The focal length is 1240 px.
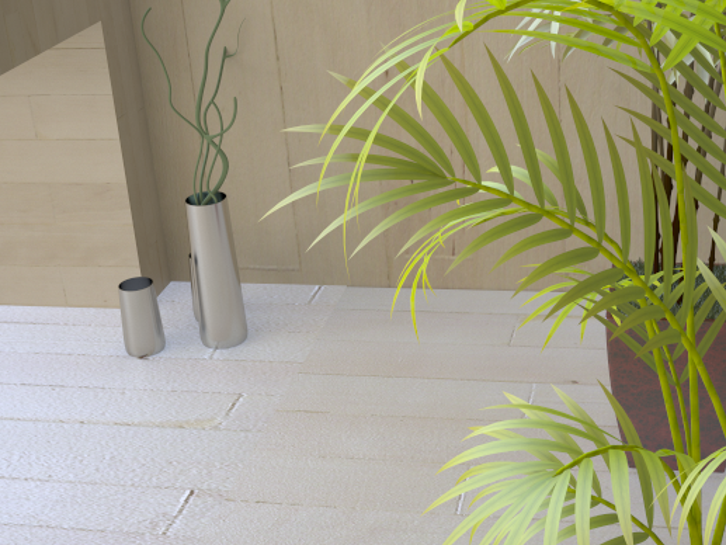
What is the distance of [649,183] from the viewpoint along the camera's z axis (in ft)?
3.60

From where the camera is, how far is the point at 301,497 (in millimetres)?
1904

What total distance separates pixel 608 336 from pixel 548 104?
76cm

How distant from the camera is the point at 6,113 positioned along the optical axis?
2.44 meters

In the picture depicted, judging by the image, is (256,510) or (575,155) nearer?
(256,510)

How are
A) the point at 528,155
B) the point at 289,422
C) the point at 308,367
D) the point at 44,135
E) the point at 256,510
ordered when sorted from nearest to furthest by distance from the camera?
the point at 528,155, the point at 256,510, the point at 289,422, the point at 308,367, the point at 44,135

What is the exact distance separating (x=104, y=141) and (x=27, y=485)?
2.36ft

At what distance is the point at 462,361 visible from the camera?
7.37 ft

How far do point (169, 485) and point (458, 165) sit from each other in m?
0.85

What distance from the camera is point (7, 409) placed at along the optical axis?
2.23m

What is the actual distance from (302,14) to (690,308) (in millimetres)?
1415

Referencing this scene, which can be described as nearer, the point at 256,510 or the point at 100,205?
the point at 256,510

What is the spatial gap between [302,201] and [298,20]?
37 cm

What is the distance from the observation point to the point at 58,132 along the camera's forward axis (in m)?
2.43

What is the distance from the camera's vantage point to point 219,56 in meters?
2.43

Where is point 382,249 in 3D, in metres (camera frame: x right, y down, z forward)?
(0.04, -0.05, 2.53)

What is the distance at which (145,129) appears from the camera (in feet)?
8.28

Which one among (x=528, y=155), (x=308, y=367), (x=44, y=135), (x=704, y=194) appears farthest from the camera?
(x=44, y=135)

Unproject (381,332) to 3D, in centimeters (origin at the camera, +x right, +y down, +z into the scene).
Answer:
(4, 11, 238)

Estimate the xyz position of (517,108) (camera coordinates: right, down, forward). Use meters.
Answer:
(0.14, -0.14, 1.08)

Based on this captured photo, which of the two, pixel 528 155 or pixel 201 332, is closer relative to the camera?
pixel 528 155

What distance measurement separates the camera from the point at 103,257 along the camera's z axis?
253cm

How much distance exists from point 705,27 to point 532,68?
1327 mm
